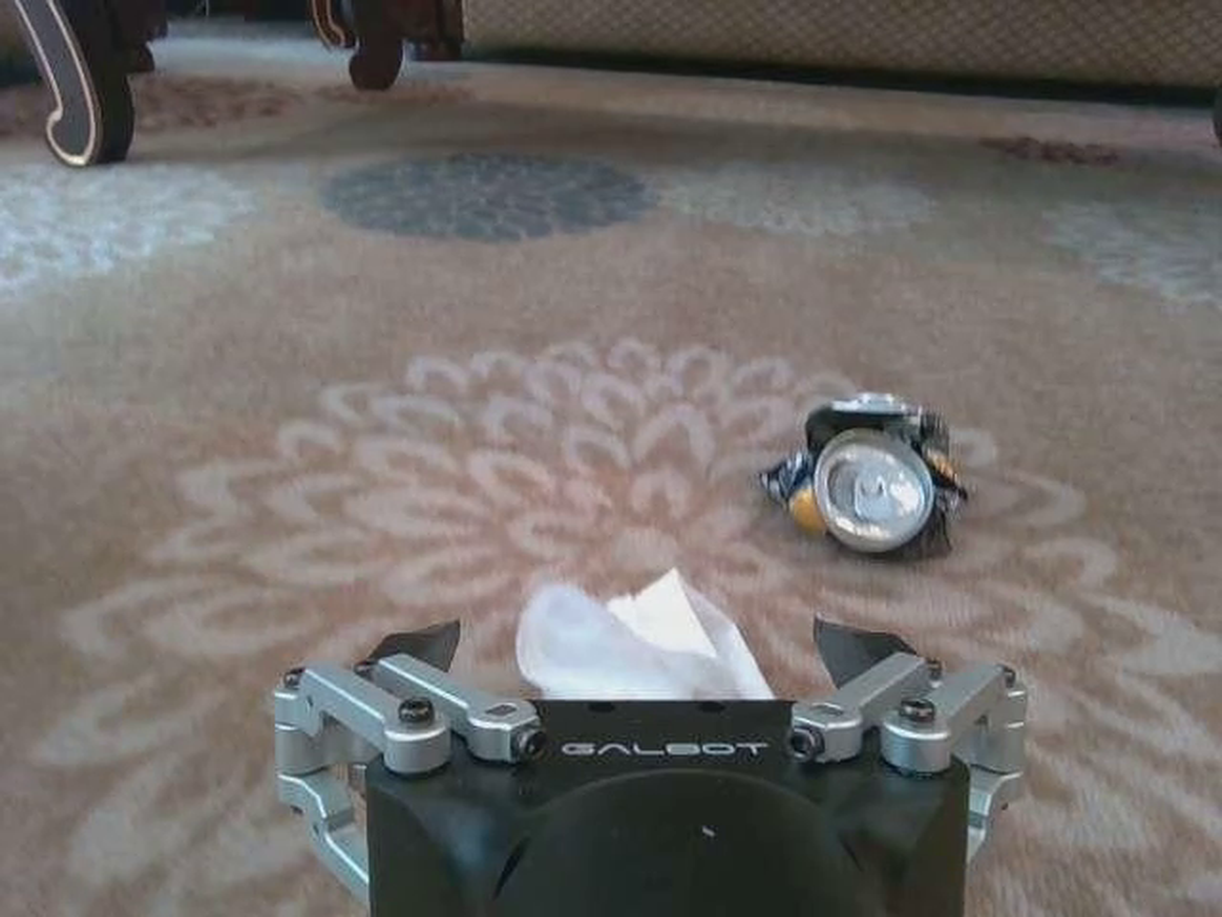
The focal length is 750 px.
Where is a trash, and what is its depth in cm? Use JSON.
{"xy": [871, 482], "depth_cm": 32.5}
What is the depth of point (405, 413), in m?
0.424
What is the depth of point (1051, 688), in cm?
27.3
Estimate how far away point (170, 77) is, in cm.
146.1
